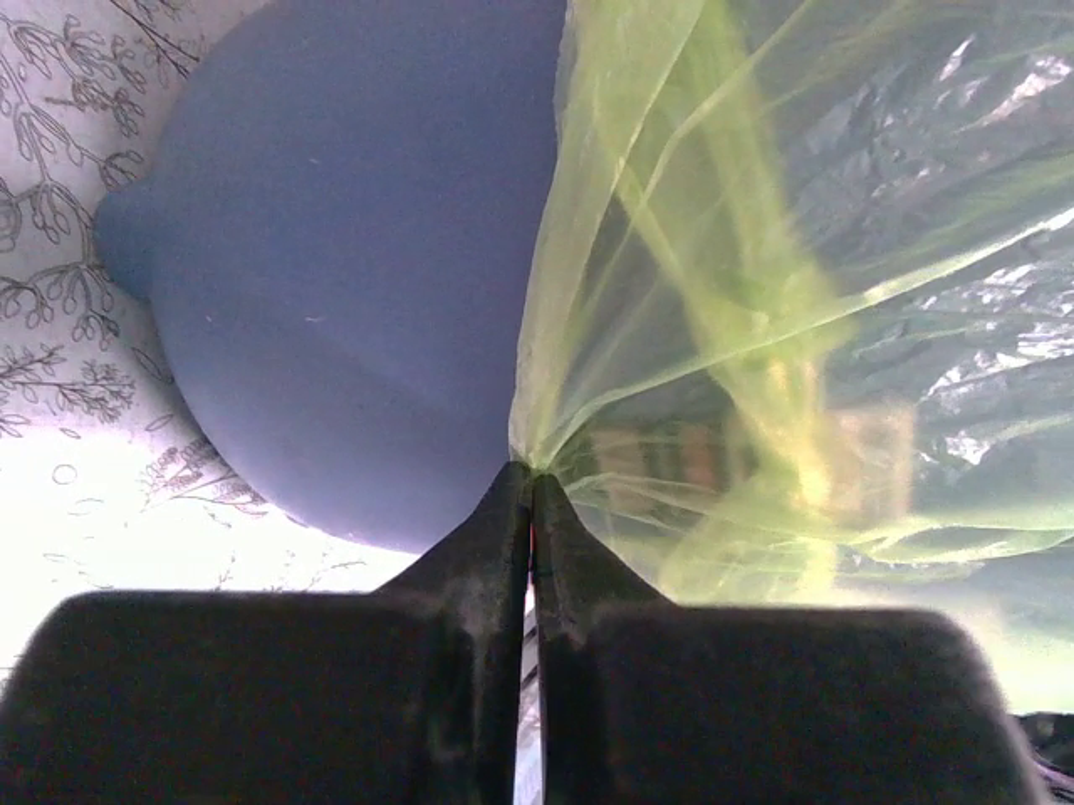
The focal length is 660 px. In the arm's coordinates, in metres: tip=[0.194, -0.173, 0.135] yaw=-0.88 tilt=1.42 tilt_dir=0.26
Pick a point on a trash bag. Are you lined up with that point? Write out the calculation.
Trash bag: at (796, 389)
Spot straight below the gripper: (117, 489)
Gap right in the image: about 0.002 m
Gap up in the image: about 0.019 m
Image right, in the arm's axes = (cos(yaw), sin(yaw)) = (cos(-0.88), sin(-0.88)) = (0.637, -0.771)
Image up, in the arm's axes = (-sin(yaw), cos(yaw)) = (0.771, 0.637)
Move = gap right * image right + gap up * image up = 0.002 * (0.637, -0.771) + 0.019 * (0.771, 0.637) = (0.016, 0.011) m
Target = tip + move = (0.194, -0.173) + (0.016, 0.011) = (0.210, -0.162) m
Distance to move = sqrt(0.016^2 + 0.011^2) = 0.019 m
Lined up (within 0.02 m)? 0.019 < 0.02, so yes
